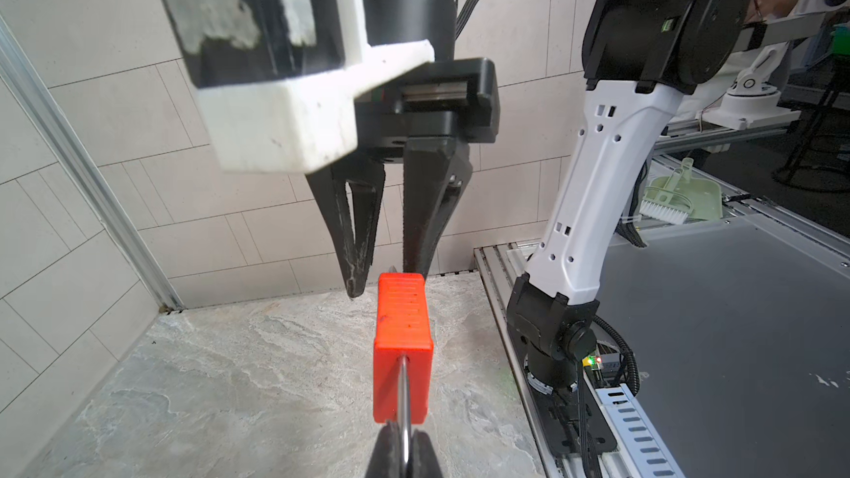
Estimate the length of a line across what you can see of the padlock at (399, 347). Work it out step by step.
Real span ≈ 2.1 cm
Opposite edges: (374, 347), (434, 349)
Apparent span = √((434 - 374)² + (349 - 347)²) = 60 px
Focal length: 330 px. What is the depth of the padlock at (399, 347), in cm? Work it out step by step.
Distance from the camera = focal length × real span / apparent span = 330 × 2.1 / 60 = 11.6 cm
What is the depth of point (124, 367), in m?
0.627
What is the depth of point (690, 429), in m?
0.366
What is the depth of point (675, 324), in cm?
47.6
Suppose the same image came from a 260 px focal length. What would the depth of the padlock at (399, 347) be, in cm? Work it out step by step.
Distance from the camera = focal length × real span / apparent span = 260 × 2.1 / 60 = 9.1 cm
